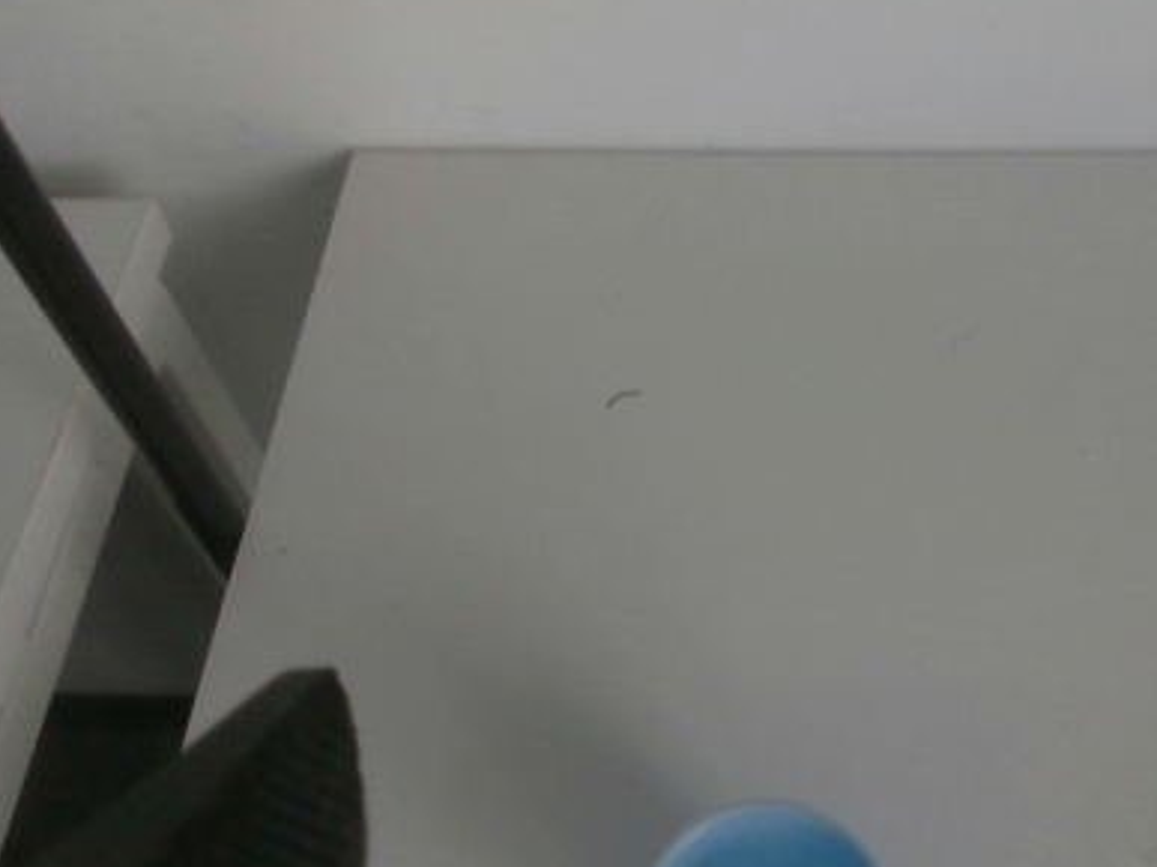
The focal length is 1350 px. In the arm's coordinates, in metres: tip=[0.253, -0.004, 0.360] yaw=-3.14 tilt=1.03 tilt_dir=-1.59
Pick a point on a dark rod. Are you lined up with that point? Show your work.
Dark rod: at (28, 219)
Going straight down, the gripper lands: below the image
Error right in the image ≈ -0.219 m
Error up in the image ≈ 0.260 m
Image right, in the arm's axes = (cos(yaw), sin(yaw)) = (cos(-3.14), sin(-3.14)) = (-1.000, -0.002)
Image up, in the arm's axes = (-sin(yaw), cos(yaw)) = (0.002, -1.000)
Move = error right * image right + error up * image up = -0.219 * (-1.000, -0.002) + 0.260 * (0.002, -1.000) = (0.220, -0.260) m
Goal = tip + move = (0.253, -0.004) + (0.220, -0.260) = (0.473, -0.264) m
Distance to move = sqrt(0.220^2 + (-0.260)^2) = 0.341 m
Lined up (within 0.02 m)? 0.341 >= 0.02, so no
